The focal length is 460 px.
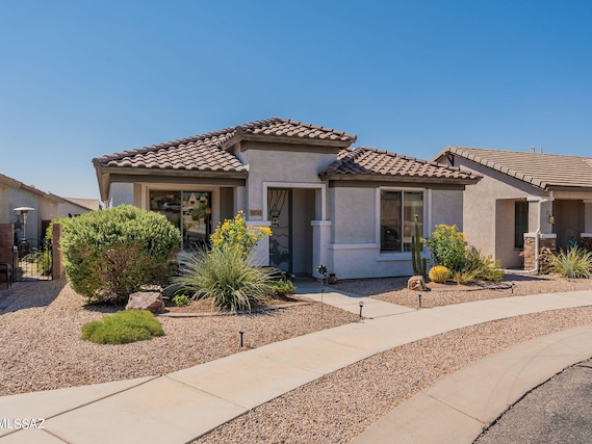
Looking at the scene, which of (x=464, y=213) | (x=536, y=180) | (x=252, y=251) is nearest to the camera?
(x=252, y=251)

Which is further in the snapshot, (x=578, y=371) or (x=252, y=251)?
(x=252, y=251)

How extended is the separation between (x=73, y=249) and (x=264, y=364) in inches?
216

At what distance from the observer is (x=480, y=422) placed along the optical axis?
452cm

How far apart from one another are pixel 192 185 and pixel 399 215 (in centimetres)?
644

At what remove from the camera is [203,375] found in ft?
18.2

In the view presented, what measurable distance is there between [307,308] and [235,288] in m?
1.57

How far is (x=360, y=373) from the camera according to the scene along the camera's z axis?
18.9 ft

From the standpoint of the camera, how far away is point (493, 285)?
517 inches

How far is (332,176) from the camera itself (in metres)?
13.1

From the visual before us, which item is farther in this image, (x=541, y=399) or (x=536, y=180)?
(x=536, y=180)

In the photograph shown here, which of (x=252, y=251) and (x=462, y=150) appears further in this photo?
(x=462, y=150)

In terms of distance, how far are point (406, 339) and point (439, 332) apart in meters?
0.89

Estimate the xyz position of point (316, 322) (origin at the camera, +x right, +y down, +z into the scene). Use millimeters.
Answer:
(382, 1858, 8423)

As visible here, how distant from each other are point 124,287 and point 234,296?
8.12 ft

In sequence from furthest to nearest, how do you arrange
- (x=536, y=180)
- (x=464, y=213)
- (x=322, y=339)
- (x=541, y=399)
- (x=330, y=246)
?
(x=464, y=213), (x=536, y=180), (x=330, y=246), (x=322, y=339), (x=541, y=399)

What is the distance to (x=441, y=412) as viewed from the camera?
4714 millimetres

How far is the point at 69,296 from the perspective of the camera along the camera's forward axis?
1104 centimetres

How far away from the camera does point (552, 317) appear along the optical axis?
9417 millimetres

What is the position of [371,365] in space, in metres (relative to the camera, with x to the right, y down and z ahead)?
(1.01, 1.91, 6.10)

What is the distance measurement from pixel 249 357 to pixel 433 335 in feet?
10.8

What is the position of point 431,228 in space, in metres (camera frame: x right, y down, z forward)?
(4.33, 0.20, 14.71)

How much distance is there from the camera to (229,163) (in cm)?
1281
